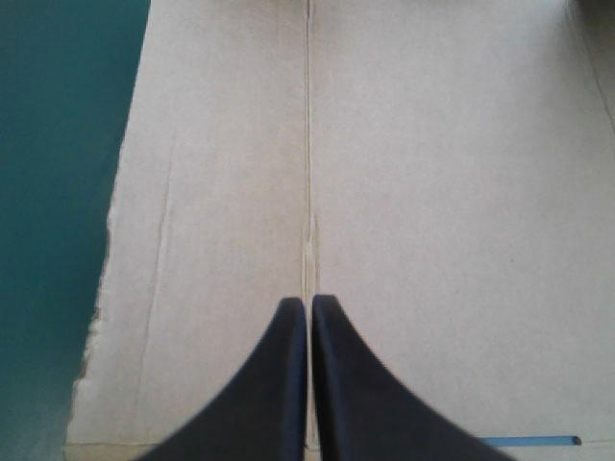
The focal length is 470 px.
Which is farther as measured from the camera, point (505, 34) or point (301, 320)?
point (505, 34)

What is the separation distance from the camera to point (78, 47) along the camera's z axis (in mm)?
314

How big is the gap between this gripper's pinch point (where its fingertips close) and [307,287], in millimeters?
122

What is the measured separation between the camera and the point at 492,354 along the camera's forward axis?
227 mm

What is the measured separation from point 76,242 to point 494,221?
8.77 inches

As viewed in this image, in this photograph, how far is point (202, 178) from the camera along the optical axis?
27.0 centimetres

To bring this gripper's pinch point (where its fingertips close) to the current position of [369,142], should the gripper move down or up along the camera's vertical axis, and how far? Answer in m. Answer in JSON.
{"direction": "up", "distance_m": 0.070}

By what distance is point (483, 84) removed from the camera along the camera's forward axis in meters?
0.30

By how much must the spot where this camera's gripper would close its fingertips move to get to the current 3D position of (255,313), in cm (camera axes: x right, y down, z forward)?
(-2.6, 2.1, 11.5)

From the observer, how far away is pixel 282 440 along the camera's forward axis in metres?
0.06

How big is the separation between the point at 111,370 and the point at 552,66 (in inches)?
12.16

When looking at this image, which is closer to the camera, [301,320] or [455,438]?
[455,438]

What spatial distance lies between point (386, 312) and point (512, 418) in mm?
70

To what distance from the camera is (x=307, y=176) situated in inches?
10.66

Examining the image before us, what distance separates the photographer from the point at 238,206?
0.858 ft

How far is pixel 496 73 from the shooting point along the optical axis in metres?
0.30

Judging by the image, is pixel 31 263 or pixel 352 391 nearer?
pixel 352 391

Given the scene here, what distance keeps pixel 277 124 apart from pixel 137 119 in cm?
8.4

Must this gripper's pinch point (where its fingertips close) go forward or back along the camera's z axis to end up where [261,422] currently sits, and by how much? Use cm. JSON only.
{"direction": "back", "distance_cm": 5.3}

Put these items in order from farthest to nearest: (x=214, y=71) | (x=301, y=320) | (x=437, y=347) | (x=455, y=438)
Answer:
(x=214, y=71)
(x=437, y=347)
(x=301, y=320)
(x=455, y=438)

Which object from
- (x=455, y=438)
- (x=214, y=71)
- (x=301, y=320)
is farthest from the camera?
(x=214, y=71)

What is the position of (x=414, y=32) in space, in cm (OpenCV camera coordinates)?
(7.4, -11.7, 32.1)

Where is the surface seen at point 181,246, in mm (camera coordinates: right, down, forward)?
(-65, 21, 251)

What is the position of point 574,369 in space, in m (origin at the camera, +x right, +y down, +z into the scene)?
(0.126, 0.076, 0.224)

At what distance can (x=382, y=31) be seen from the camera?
0.32 m

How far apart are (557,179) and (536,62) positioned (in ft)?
0.28

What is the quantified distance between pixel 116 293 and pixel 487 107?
0.24 meters
